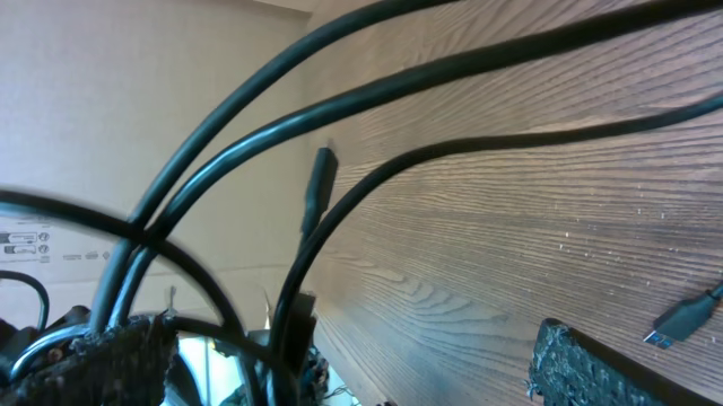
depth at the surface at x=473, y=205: 369 millimeters
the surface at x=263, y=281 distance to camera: 879 millimeters
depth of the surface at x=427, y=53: 435 millimeters
